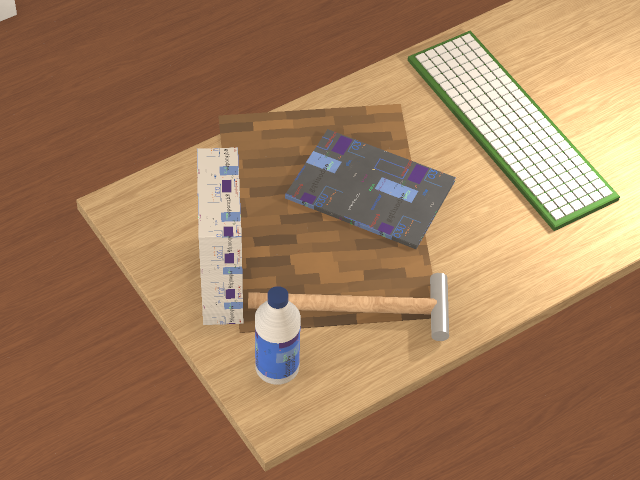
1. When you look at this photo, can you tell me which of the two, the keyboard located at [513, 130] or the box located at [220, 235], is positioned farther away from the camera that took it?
The keyboard.
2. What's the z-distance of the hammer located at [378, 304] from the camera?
2.57 meters.
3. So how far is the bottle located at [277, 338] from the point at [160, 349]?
1.03 meters.
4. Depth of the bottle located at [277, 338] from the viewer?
2.41 meters.
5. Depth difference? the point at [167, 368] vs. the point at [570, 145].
0.59 meters.
